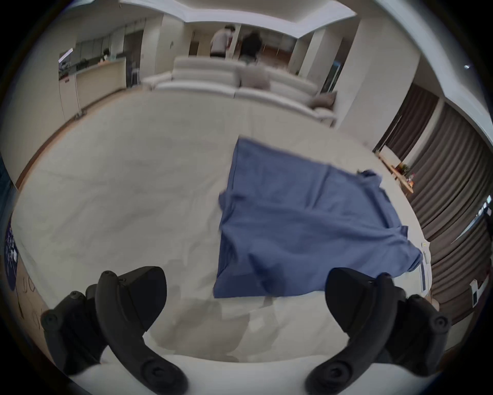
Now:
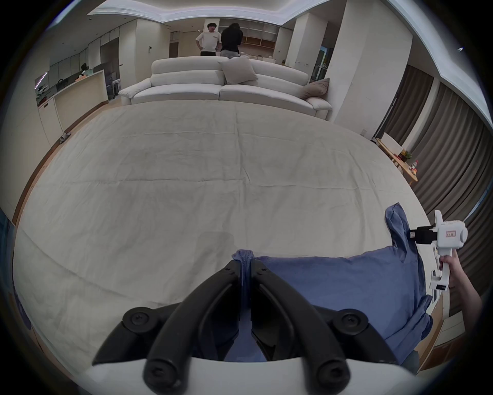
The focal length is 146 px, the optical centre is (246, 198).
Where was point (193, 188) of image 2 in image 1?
[220, 143]
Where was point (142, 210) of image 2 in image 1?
[180, 149]
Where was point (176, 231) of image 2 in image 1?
[206, 161]
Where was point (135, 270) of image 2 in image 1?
[170, 180]
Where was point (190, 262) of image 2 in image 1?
[215, 178]
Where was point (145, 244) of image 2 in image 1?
[181, 166]
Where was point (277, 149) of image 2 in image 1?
[281, 134]
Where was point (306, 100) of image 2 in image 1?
[314, 109]
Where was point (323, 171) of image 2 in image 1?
[315, 153]
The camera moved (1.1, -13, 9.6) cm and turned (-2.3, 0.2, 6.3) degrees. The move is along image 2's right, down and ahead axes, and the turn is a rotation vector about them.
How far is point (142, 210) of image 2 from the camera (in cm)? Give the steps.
In image 1: (180, 149)
Lens distortion: too large to triangulate
Depth by eye ≈ 21.0 cm
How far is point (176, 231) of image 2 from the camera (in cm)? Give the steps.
In image 1: (206, 161)
Lens distortion: too large to triangulate
Depth by eye ≈ 20.3 cm
